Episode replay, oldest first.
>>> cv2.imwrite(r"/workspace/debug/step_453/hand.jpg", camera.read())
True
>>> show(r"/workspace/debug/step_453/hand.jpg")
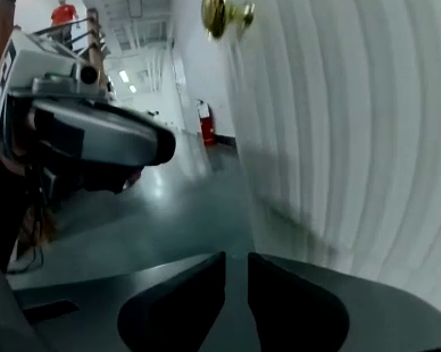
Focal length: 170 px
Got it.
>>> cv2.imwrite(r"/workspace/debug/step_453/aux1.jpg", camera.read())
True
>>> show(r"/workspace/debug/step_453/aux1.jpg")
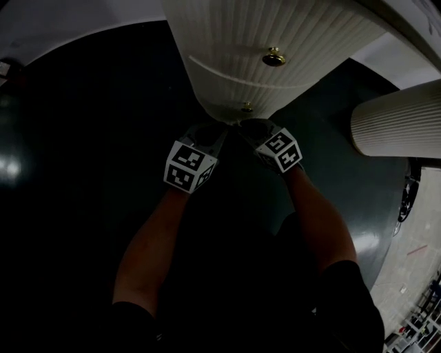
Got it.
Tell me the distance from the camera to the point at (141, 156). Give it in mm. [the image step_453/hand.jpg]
About 94 millimeters
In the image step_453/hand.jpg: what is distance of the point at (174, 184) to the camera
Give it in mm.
About 941 millimeters
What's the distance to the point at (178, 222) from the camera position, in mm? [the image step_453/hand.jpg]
About 597 millimeters
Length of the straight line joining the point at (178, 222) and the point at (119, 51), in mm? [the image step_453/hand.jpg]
About 4883 millimeters
